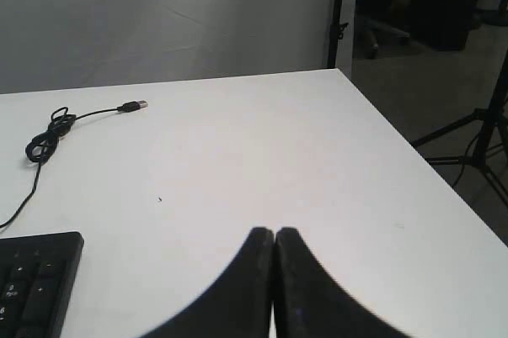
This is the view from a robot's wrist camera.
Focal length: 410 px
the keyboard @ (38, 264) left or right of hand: left
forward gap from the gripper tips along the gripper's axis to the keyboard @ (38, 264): 15 centimeters
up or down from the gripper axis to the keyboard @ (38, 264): down
